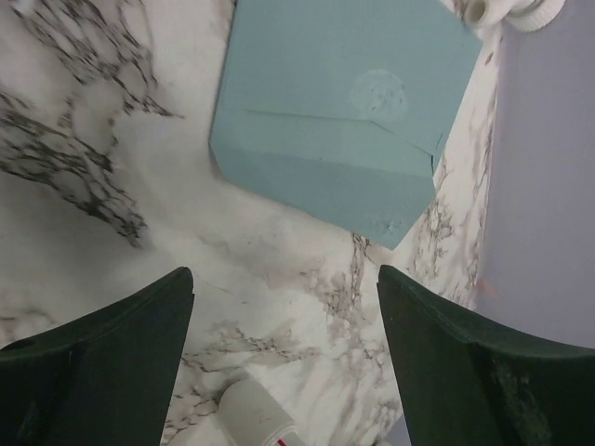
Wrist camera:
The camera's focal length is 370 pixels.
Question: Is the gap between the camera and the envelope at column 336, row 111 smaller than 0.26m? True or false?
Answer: True

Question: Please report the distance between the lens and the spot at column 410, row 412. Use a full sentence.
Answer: The depth of the spot at column 410, row 412 is 0.107m.

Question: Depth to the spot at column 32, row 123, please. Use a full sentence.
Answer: In camera coordinates, the spot at column 32, row 123 has a depth of 0.114m.

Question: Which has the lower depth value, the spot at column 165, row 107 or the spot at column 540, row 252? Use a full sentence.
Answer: Looking at the spot at column 165, row 107 and the spot at column 540, row 252, what sits nearer the lens is the spot at column 165, row 107.

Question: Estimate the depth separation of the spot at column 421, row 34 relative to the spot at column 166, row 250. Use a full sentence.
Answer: Compared with the spot at column 166, row 250, the spot at column 421, row 34 is farther from the lens by 0.059m.

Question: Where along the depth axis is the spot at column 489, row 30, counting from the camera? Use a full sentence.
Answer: Seen from the camera, the spot at column 489, row 30 lies at a depth of 0.287m.

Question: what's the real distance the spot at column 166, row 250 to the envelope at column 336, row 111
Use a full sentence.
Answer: distance from the spot at column 166, row 250 to the envelope at column 336, row 111 is roughly 0.115m

